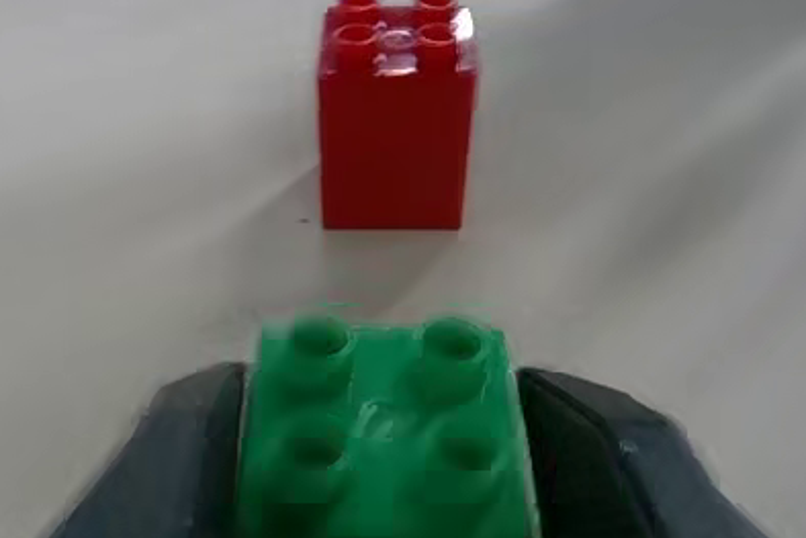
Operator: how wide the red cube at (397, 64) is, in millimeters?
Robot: 28
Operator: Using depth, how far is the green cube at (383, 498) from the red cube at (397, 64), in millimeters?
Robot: 93
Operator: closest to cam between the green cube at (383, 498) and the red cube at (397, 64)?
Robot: green cube
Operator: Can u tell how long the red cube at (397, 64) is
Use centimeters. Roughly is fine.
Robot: 4
